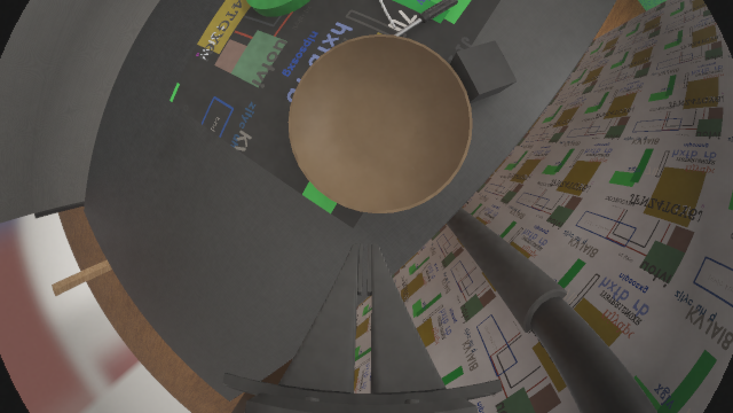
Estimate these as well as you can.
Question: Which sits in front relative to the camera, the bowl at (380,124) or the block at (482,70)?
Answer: From the camera's viewpoint, the closer of the bowl at (380,124) and the block at (482,70) is the block.

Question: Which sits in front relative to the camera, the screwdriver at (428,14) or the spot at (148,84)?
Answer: From the camera's viewpoint, the closer of the screwdriver at (428,14) and the spot at (148,84) is the screwdriver at (428,14).

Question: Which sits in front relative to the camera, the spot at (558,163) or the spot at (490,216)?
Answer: From the camera's viewpoint, the closer of the spot at (558,163) and the spot at (490,216) is the spot at (558,163).

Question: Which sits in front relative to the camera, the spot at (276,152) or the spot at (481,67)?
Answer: From the camera's viewpoint, the closer of the spot at (276,152) and the spot at (481,67) is the spot at (481,67).

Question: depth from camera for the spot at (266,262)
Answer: The depth of the spot at (266,262) is 328 mm.

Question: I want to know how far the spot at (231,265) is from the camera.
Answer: In this image, the depth of the spot at (231,265) is roughly 338 mm.

